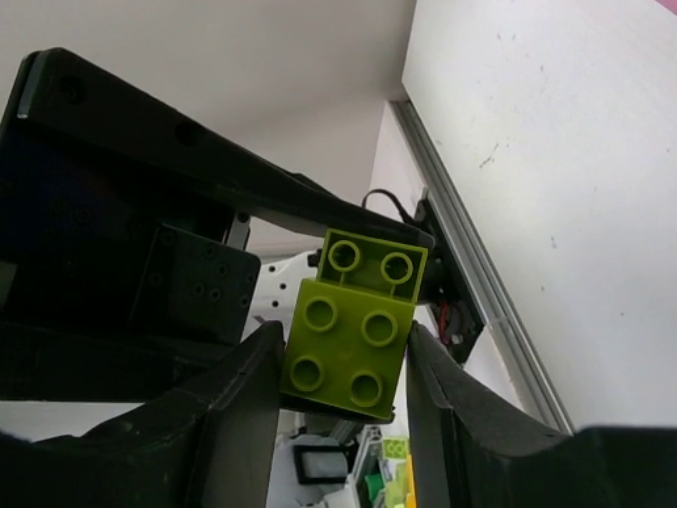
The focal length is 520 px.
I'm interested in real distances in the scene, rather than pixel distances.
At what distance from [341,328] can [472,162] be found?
0.410m

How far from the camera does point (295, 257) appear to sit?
0.527 m

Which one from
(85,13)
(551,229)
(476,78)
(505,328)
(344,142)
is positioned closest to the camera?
(551,229)

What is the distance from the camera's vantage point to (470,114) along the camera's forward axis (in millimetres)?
505

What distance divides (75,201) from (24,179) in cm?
1.5

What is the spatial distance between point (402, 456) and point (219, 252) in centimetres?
67.7

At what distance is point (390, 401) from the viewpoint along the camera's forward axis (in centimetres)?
13.3

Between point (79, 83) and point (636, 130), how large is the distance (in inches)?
11.31

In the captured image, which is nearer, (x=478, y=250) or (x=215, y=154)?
(x=215, y=154)

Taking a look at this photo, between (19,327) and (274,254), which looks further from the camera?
(274,254)

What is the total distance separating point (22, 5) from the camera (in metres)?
0.586

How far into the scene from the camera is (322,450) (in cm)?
261.7

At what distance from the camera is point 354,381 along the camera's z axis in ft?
0.442

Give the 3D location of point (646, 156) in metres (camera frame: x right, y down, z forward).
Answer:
(0.177, -0.056, 0.286)

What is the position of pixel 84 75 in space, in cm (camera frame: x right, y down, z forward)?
(-7.0, -4.9, 14.6)

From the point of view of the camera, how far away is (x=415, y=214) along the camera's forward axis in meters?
0.644

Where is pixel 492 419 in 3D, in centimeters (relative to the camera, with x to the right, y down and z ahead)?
(2.4, 2.5, 7.7)

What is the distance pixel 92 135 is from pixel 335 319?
0.085 metres

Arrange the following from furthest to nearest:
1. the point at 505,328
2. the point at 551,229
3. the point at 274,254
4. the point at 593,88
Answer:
the point at 274,254
the point at 505,328
the point at 551,229
the point at 593,88

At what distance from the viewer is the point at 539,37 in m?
0.381

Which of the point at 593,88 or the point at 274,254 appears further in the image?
the point at 274,254

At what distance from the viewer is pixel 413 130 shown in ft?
2.214

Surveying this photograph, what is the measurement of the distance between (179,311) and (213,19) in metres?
0.536
